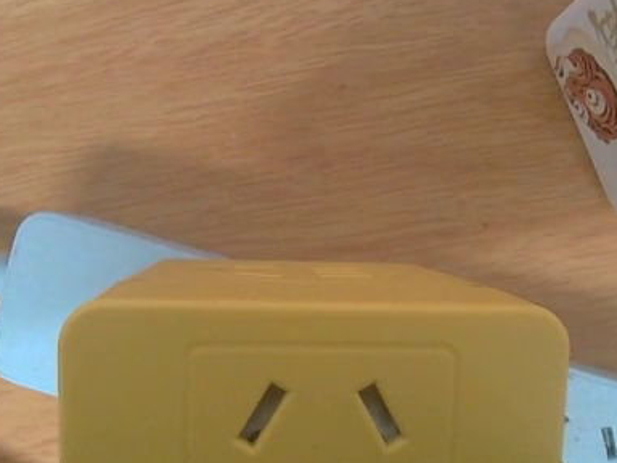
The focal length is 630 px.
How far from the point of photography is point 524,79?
0.566 feet

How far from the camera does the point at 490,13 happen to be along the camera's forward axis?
17.3 cm

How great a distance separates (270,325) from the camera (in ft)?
0.226

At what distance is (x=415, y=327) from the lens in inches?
2.78

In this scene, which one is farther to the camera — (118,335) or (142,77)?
(142,77)

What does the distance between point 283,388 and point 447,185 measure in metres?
0.116

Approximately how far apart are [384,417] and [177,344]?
24 mm

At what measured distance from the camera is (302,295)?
0.076m

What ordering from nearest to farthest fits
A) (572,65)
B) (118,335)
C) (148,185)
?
1. (118,335)
2. (572,65)
3. (148,185)

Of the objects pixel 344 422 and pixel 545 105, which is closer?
pixel 344 422

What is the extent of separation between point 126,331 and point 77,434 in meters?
0.012

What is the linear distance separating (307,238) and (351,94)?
4.1 cm

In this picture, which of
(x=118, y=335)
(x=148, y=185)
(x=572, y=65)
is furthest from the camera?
(x=148, y=185)

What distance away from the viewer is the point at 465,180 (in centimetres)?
17.3

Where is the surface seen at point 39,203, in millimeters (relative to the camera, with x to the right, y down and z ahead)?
(-76, -8, 179)

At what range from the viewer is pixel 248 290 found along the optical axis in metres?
0.081

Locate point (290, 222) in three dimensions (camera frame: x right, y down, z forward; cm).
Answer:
(-0.5, -0.2, 17.6)

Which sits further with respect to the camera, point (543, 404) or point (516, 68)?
point (516, 68)

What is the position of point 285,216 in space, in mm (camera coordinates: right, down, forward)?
(-6, -4, 176)

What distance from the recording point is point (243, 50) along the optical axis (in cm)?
17.6

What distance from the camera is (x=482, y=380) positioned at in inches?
2.78

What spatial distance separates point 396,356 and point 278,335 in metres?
0.013

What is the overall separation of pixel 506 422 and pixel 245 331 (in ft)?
0.104
